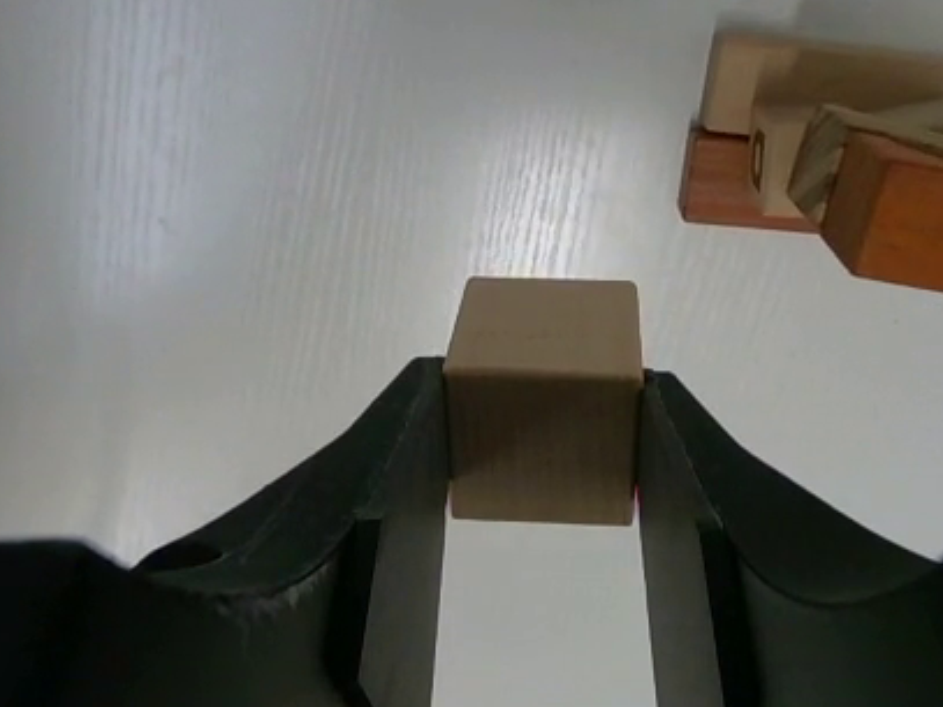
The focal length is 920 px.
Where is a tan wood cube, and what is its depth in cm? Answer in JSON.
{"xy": [543, 395], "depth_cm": 13.5}
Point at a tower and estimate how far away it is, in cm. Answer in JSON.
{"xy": [883, 172], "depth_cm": 21.0}
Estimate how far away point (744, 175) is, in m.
0.299
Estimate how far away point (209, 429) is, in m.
0.351
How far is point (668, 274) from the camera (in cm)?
32.8
